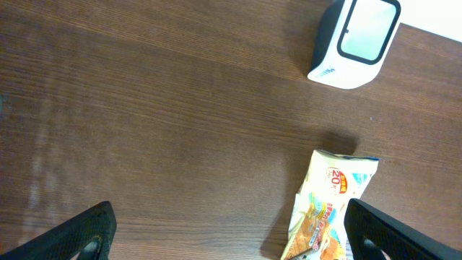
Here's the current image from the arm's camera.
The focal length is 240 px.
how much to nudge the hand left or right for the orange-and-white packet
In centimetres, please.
16.5 centimetres right.
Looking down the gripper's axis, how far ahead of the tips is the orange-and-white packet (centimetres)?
~22.0 centimetres.
